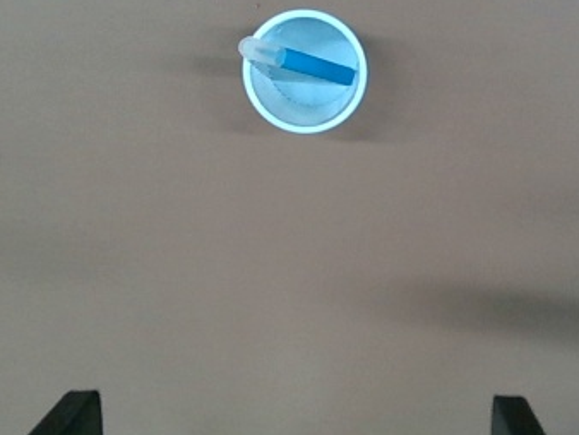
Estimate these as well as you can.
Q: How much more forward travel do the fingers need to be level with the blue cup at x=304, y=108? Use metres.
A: The blue cup at x=304, y=108 is 0.407 metres ahead.
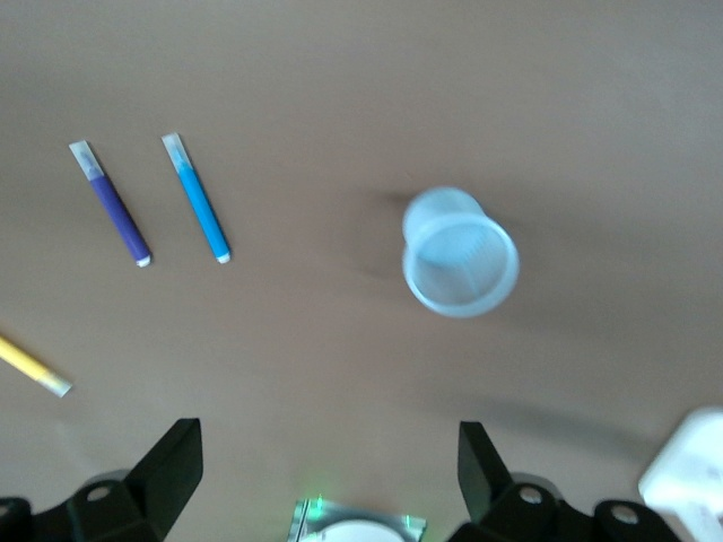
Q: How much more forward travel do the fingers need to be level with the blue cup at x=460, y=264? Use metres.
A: The blue cup at x=460, y=264 is 0.290 metres ahead.
